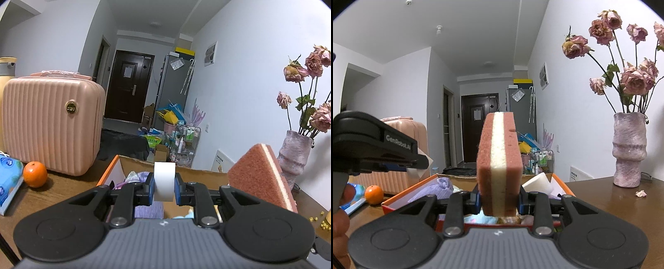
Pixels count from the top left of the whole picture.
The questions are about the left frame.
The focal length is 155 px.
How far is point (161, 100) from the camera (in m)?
2.856
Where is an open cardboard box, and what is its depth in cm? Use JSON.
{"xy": [116, 165], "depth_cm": 33.9}
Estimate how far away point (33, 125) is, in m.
0.269
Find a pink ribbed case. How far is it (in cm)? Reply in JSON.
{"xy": [52, 124], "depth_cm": 27.9}
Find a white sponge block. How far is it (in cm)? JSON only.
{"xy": [165, 180], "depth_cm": 13.6}
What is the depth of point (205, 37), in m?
2.234
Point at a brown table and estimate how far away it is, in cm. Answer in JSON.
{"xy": [62, 193], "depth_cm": 27.1}
